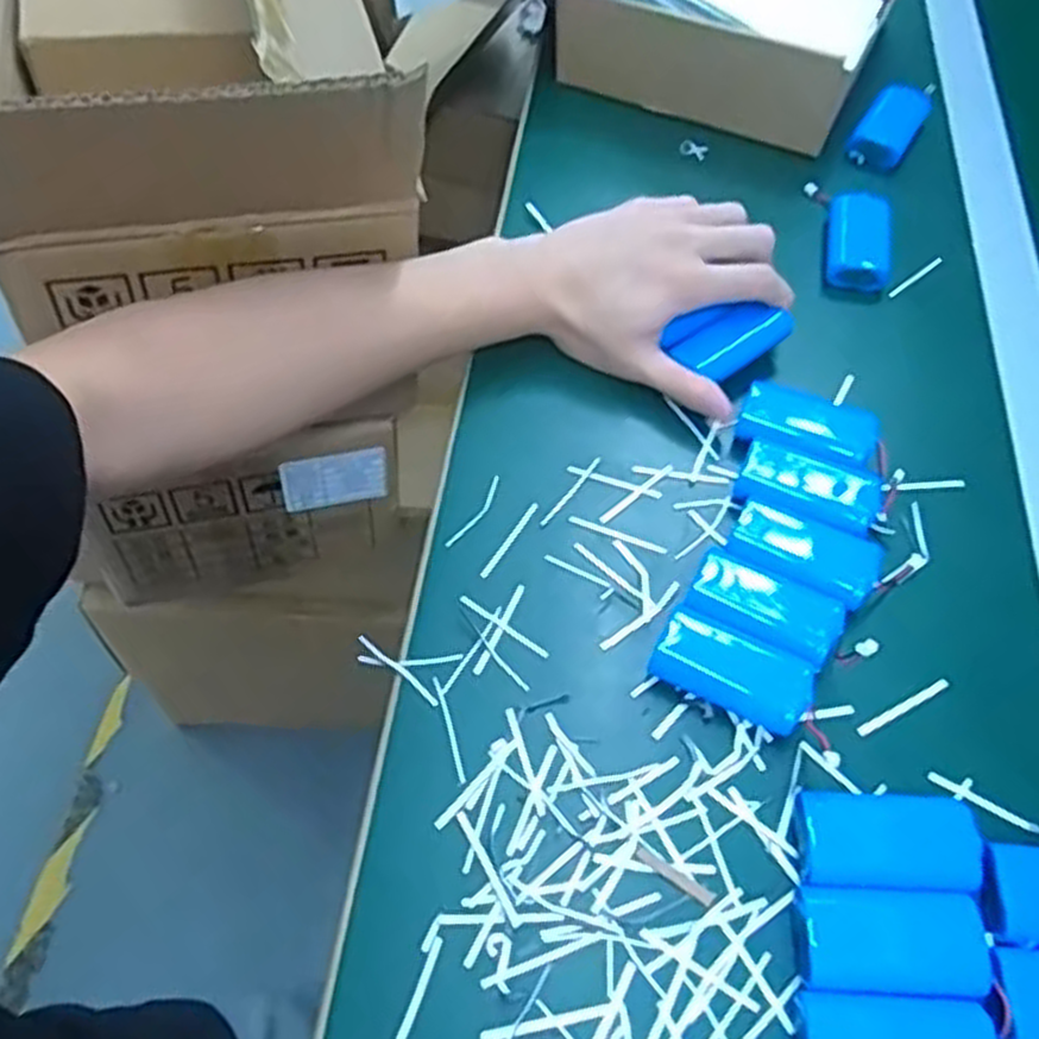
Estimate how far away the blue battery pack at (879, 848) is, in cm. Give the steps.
Edges: (798, 838), (982, 846)
Actual size ~ 7.5 cm
Size in pixels = sqrt((982 - 798)**2 + (846 - 838)**2) = 184 px
Focal length ~ 930 px
Depth = focal length * actual size / size in pixels = 930 * 7.5 / 184 = 37.9 cm
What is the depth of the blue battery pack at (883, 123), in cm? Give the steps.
Edges: (914, 87), (863, 168)
Actual size ~ 6.5 cm
Size in pixels = sqrt((914 - 863)**2 + (168 - 87)**2) = 96 px
Depth = focal length * actual size / size in pixels = 930 * 6.5 / 96 = 63.0 cm
